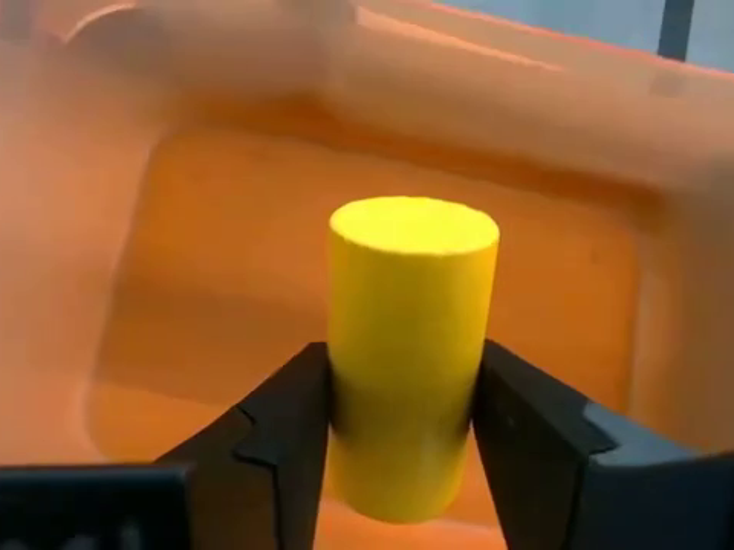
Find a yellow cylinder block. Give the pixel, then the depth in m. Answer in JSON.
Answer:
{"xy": [409, 344], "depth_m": 0.082}

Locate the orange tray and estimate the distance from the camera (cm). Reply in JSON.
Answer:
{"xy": [161, 262], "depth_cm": 15.4}

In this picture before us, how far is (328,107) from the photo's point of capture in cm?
14.3

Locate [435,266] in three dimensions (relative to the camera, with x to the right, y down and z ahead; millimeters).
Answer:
(10, -1, 77)

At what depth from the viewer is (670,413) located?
16.4 cm

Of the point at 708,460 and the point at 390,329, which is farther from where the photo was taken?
the point at 390,329

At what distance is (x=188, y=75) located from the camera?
0.451 ft

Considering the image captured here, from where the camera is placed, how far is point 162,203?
0.156 m

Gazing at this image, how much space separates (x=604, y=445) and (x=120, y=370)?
0.447ft

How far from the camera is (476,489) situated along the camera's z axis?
0.160m

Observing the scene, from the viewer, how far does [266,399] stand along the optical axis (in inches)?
3.01

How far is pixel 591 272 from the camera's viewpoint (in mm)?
171

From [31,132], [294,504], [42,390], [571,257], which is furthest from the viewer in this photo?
[571,257]

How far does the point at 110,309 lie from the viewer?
15.2cm

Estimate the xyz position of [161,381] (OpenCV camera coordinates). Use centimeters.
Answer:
(-6.3, 3.3, 15.0)

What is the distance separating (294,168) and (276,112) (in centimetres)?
2.0

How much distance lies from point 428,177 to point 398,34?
0.061 m

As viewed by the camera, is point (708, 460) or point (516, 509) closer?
point (708, 460)

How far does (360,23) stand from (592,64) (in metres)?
0.054
